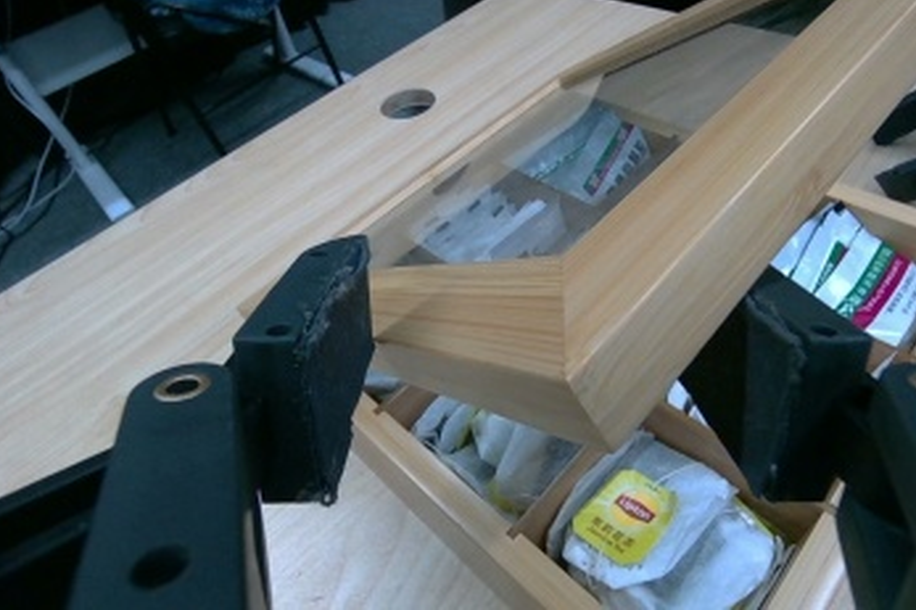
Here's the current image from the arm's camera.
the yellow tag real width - 2.4 cm
